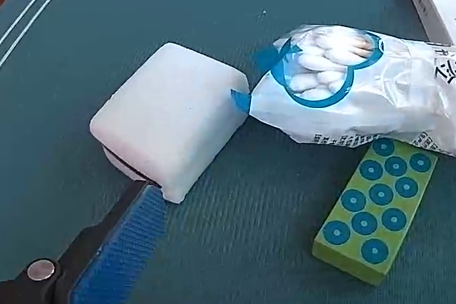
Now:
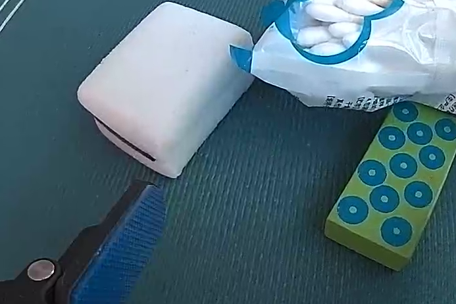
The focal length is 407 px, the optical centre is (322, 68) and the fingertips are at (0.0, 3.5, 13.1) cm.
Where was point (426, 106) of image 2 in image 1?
[402, 142]
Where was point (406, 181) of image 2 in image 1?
[384, 208]
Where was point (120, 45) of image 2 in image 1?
[129, 82]
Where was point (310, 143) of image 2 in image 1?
[299, 173]
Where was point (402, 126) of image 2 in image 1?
[380, 160]
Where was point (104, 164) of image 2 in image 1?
[110, 186]
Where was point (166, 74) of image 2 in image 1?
[171, 111]
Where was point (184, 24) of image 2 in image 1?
[187, 66]
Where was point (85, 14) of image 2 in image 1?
[88, 47]
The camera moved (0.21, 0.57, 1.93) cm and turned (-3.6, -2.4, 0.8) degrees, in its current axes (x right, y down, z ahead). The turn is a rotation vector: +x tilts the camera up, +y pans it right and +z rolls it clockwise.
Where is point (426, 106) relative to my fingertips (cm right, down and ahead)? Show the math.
Same point in image 1: (402, 142)
Lens distortion: small
With the camera's turn undone = (402, 142) rotated by (3.6, 2.4, -0.8) degrees = (420, 115)
Disparity in y = 115 - 106 = 9 px, too small to triangulate
Depth by eye: about 15.0 cm
Right of the camera = (x - centre x) * depth / focal length = (426 - 322) * 15.0 / 407 = 3.8 cm
Down from the camera = (y - centre y) * depth / focal length = (106 - 68) * 15.0 / 407 = 1.4 cm
From the fingertips = (right, down, depth) - fingertips = (3.8, 1.4, 15.0) - (0.0, 3.5, 13.1) = (3.8, -2.1, 1.9) cm
Would closing now pinch that exact spot? no
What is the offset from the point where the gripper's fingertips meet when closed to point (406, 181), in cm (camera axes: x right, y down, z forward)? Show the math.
Same point in image 1: (384, 208)
Lens distortion: small
With the camera's turn undone = (384, 208) rotated by (3.6, 2.4, -0.8) degrees = (402, 180)
Disparity in x = 402 - 406 = -4 px, too small to triangulate
Depth by eye: about 12.9 cm
Right of the camera: about 2.8 cm
Down from the camera: about 3.7 cm
From the fingertips = (right, down, depth) - fingertips = (2.8, 3.7, 12.9) - (0.0, 3.5, 13.1) = (2.8, 0.2, -0.2) cm
Would closing now pinch that exact spot? maybe
